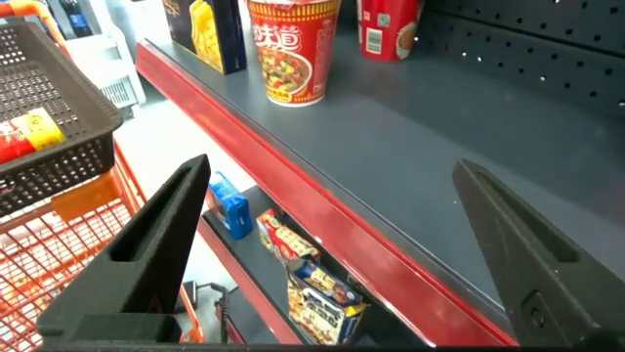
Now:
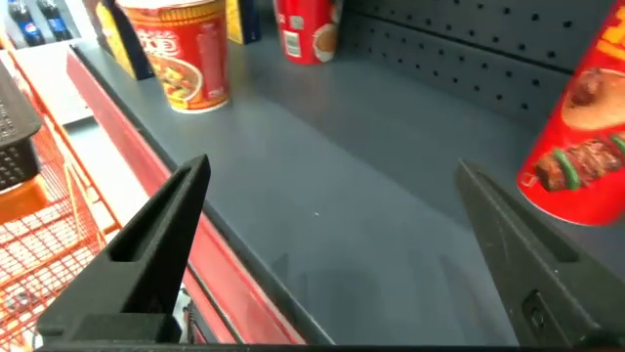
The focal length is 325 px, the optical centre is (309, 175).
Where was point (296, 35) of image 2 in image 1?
[380, 33]
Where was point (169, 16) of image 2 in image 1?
[299, 11]
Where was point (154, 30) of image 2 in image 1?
[280, 25]
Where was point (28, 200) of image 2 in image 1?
[104, 192]
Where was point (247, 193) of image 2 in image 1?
[378, 183]
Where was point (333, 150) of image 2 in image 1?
[444, 143]
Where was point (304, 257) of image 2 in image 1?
[457, 244]
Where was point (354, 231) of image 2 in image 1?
hidden
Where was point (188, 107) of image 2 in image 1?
[292, 100]
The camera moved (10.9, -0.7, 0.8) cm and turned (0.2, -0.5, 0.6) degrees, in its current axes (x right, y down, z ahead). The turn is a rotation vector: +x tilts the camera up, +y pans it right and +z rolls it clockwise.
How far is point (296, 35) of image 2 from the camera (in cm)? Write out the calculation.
Match in image 1: (380, 33)
Lens distortion: small
Corrected for the turn = (380, 33) rotated by (-0.2, 0.5, -0.6) degrees = (381, 33)
Disparity in x = 381 - 296 = 85 px
Pixels from centre = 381 - 309 = 72 px
Depth = (focal length * move right - pixels from centre * move ahead) / disparity = (325 * 10.9 - 72 * 0.8) / 85 = (3542.5 - 57.6) / 85 = 3484.9 / 85 = 41.0 cm
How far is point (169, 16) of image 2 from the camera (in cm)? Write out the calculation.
Match in image 1: (299, 11)
Lens distortion: small
Corrected for the turn = (299, 11) rotated by (-0.2, 0.5, -0.6) degrees = (300, 13)
Disparity in x = 300 - 169 = 131 px
Pixels from centre = 300 - 309 = -9 px
Depth = (focal length * move right - pixels from centre * move ahead) / disparity = (325 * 10.9 - (-9) * 0.8) / 131 = (3542.5 - (-7.2)) / 131 = 3549.7 / 131 = 27.1 cm
